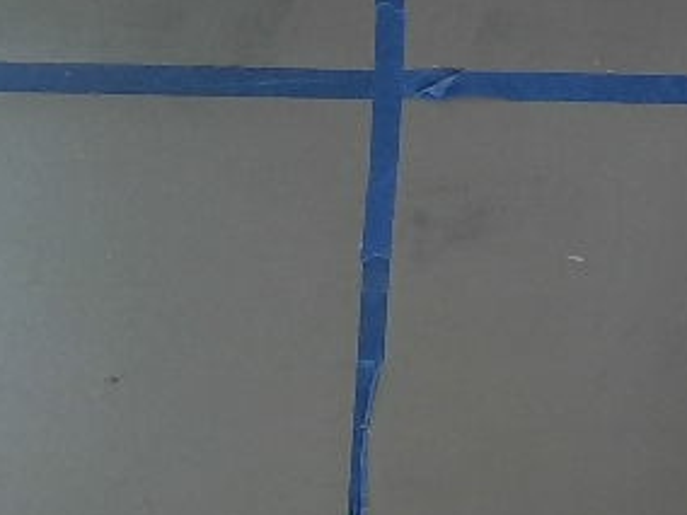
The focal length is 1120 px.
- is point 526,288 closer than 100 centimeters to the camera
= Yes.
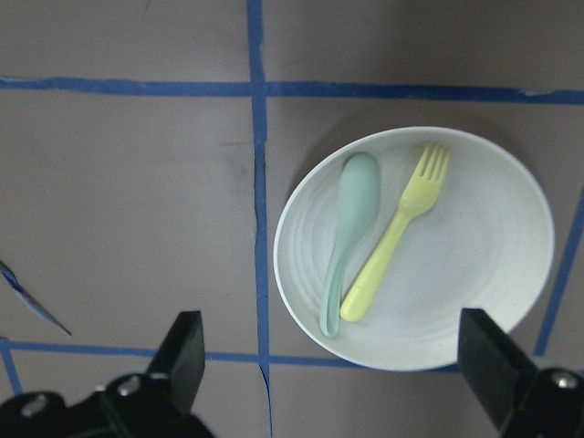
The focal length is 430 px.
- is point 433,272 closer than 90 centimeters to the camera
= Yes.
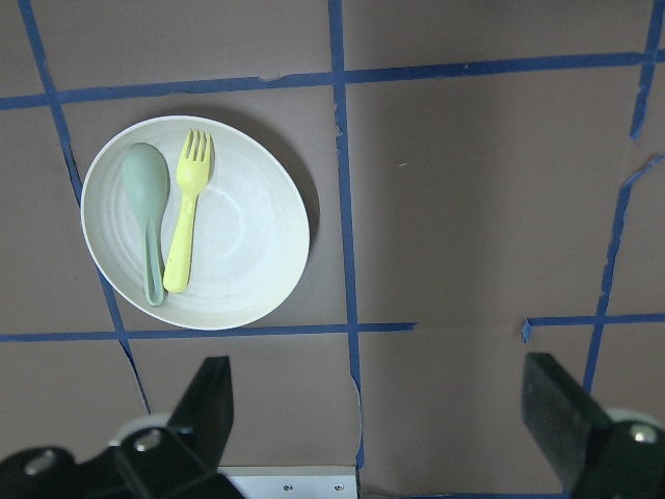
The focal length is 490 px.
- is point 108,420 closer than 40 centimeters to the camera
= No.
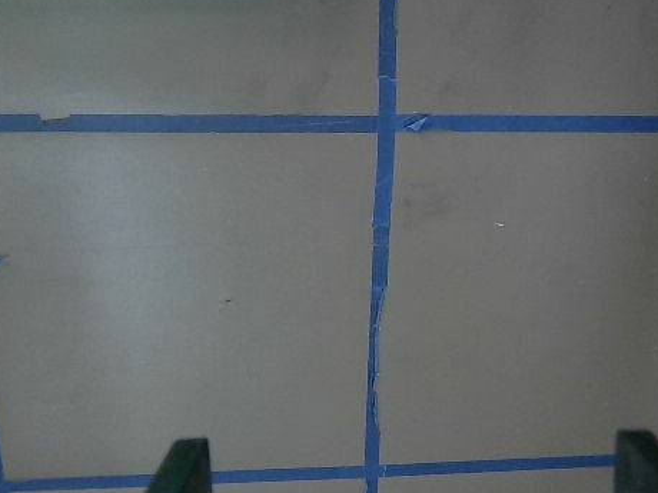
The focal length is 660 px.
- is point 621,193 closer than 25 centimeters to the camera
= No.
